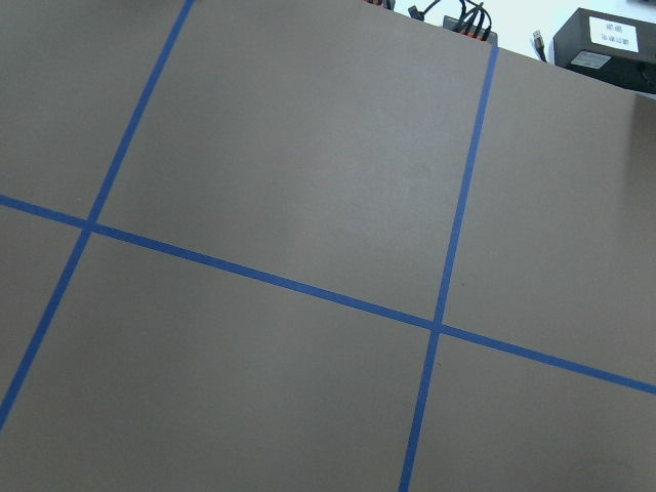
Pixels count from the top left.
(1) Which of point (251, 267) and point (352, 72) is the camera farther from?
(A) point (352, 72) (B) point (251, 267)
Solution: A
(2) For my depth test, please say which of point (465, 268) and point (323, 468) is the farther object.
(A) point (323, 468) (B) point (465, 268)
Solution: B
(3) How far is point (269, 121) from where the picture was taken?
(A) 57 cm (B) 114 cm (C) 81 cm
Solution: A
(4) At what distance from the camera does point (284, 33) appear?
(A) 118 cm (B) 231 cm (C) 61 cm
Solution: C
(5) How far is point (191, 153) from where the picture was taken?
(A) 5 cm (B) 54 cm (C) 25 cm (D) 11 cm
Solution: B
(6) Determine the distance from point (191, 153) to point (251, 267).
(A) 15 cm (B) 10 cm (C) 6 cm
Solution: A
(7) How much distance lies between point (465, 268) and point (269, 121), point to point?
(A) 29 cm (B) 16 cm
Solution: A
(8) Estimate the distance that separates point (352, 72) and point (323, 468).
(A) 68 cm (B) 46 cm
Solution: B
